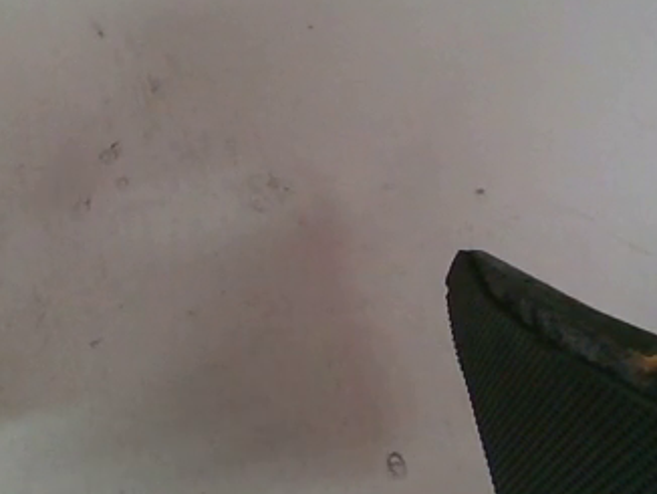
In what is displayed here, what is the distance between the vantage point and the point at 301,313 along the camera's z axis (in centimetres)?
19.5

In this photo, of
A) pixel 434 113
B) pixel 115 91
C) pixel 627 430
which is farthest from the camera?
pixel 434 113

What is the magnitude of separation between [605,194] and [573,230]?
0.015 metres

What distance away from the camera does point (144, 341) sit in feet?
0.603

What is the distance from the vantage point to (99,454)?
0.176 metres

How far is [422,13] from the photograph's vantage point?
0.224m

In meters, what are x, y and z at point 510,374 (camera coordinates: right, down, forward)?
(0.024, 0.017, 0.115)

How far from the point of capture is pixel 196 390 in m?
0.185

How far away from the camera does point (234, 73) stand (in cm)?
20.5

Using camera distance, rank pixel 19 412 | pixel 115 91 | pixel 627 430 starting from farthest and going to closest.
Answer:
pixel 115 91 → pixel 19 412 → pixel 627 430

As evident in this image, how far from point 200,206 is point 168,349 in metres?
0.036

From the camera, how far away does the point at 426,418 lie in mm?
197

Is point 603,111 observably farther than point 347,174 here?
Yes

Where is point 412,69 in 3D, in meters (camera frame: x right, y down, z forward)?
(0.022, -0.048, 0.219)

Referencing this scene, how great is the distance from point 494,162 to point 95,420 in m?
0.121

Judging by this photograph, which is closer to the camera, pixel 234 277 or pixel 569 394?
pixel 569 394

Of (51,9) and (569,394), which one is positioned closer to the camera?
(569,394)

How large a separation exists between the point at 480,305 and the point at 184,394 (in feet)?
0.281

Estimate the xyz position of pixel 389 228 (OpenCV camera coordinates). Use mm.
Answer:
(15, -5, 206)

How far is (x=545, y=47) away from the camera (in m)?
0.231

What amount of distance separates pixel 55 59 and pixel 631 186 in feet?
0.514

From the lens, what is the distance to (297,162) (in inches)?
8.03

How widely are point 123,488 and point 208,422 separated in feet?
0.077
